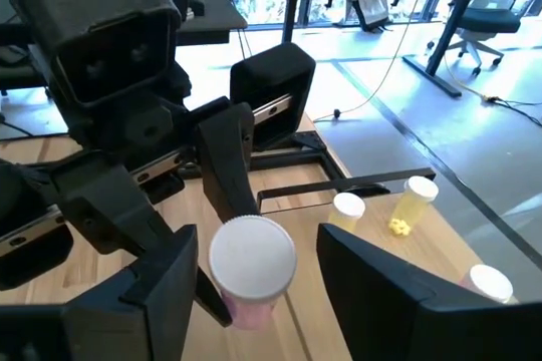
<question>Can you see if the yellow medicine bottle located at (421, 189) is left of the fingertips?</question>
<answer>No.</answer>
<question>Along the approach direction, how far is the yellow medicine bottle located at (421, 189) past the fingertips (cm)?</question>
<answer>About 17.8 centimetres.</answer>
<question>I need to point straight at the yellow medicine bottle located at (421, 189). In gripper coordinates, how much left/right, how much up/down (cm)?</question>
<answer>16.2 centimetres to the right, 5.5 centimetres down.</answer>
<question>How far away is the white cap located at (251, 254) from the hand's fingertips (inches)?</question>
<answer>About 0.7 inches.</answer>
